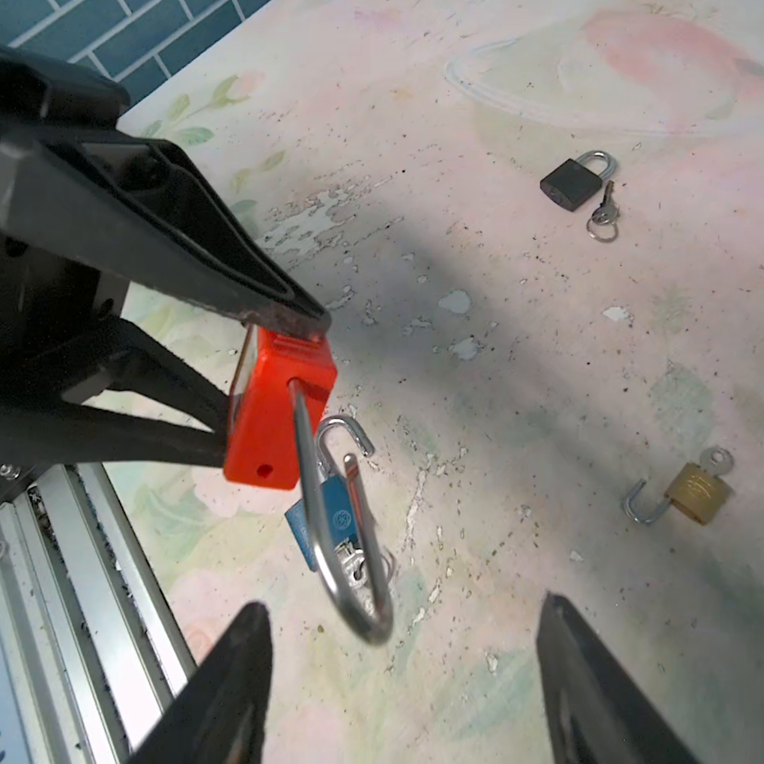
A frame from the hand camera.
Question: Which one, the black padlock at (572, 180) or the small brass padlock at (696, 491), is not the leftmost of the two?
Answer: the small brass padlock

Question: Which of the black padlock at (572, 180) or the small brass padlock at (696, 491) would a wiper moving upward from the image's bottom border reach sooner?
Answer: the small brass padlock

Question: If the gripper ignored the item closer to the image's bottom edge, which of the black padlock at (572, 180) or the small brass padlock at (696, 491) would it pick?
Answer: the black padlock

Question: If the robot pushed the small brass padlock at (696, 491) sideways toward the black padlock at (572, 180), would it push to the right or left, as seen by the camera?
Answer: left

